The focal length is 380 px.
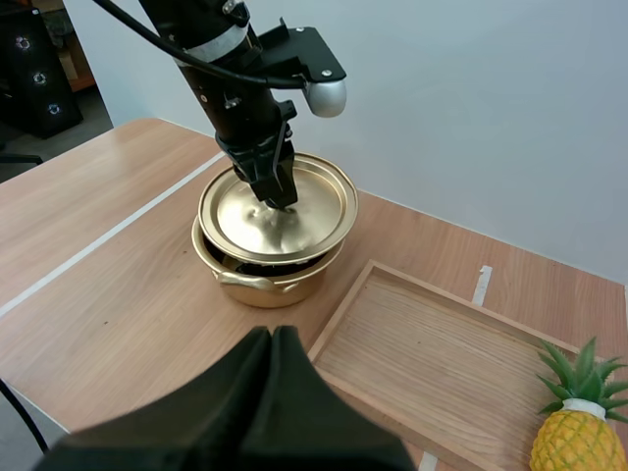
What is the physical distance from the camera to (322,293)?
1.450 ft

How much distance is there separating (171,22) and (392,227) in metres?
0.373

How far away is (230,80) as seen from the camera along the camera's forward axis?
0.271 metres

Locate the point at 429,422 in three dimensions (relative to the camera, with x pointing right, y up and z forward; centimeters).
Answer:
(9.9, -16.2, 33.3)

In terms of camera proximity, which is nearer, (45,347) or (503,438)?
(503,438)

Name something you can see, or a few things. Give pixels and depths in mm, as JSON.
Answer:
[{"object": "gold lid", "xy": [236, 220], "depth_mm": 391}, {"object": "wooden tray", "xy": [442, 363], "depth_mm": 374}, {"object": "pot", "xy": [275, 285], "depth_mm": 353}]

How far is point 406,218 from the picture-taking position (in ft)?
1.790

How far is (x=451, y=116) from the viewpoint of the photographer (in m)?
0.449

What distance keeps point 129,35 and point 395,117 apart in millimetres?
477

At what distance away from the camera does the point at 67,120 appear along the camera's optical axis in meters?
1.971

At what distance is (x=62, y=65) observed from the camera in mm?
2000

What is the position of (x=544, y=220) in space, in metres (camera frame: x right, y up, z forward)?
(0.284, 0.024, 0.471)

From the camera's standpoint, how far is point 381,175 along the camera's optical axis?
1.813ft

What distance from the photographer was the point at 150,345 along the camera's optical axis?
38.2 centimetres

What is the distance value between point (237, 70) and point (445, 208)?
1.186 feet

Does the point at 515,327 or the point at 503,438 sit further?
the point at 515,327

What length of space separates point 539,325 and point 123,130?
72.1cm

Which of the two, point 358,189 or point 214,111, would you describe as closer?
point 214,111
